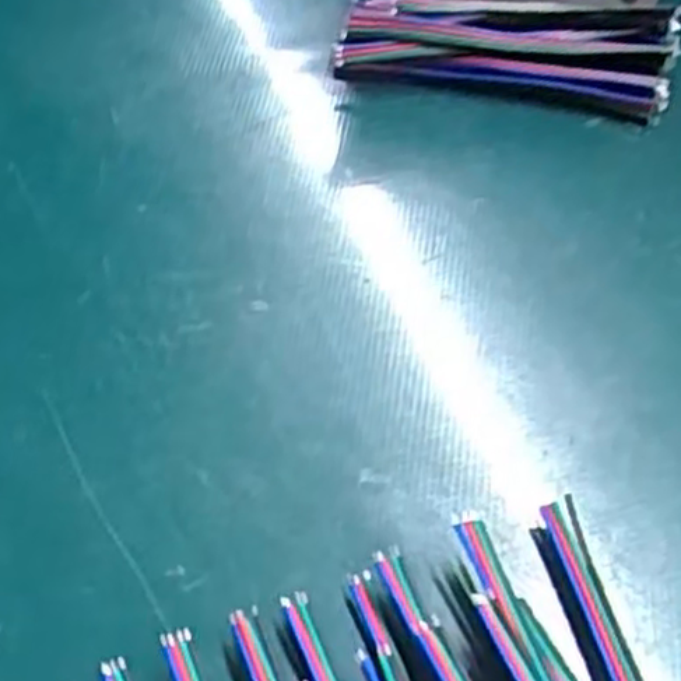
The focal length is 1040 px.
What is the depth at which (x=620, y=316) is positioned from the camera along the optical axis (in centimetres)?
26.7

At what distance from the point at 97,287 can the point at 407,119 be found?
0.11 m

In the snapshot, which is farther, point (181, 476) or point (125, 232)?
point (125, 232)

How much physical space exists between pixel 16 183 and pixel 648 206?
0.18 meters

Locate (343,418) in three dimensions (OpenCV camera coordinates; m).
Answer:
(0.001, 0.019, 0.246)

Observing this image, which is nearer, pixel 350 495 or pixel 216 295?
pixel 350 495

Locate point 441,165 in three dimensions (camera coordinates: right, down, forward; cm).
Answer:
(2.8, -4.9, 29.7)

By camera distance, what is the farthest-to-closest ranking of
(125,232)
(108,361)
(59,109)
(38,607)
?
1. (59,109)
2. (125,232)
3. (108,361)
4. (38,607)

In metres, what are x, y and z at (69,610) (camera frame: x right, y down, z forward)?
(-0.057, 0.057, 0.216)

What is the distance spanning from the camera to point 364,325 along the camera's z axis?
262 mm

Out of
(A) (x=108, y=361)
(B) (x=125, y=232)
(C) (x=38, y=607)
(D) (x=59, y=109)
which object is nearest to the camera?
(C) (x=38, y=607)

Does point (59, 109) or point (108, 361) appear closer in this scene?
point (108, 361)

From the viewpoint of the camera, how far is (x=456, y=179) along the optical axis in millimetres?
292

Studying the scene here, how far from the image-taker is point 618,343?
0.859 ft

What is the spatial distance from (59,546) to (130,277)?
7.7 centimetres

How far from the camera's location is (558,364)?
0.844ft

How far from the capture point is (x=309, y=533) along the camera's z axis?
0.23m

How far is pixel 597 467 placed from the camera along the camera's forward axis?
241mm

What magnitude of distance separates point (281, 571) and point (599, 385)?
0.09m

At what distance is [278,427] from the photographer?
244 mm

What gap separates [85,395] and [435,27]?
155mm

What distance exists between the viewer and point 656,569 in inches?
8.90

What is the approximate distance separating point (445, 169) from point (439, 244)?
0.089 feet
